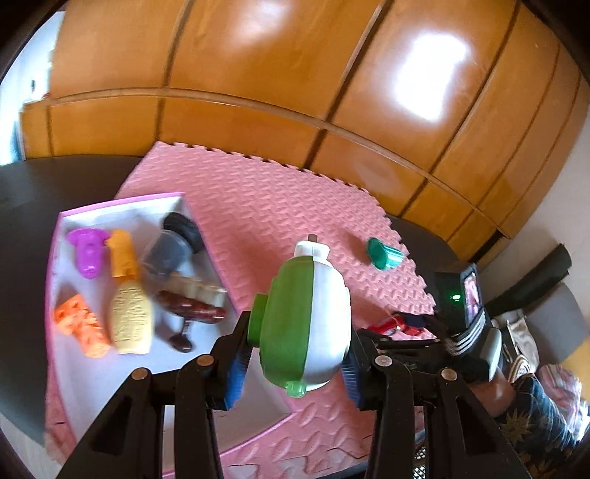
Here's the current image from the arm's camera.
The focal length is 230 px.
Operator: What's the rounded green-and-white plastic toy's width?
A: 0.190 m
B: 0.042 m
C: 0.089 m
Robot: B
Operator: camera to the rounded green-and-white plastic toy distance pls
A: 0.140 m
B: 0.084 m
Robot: B
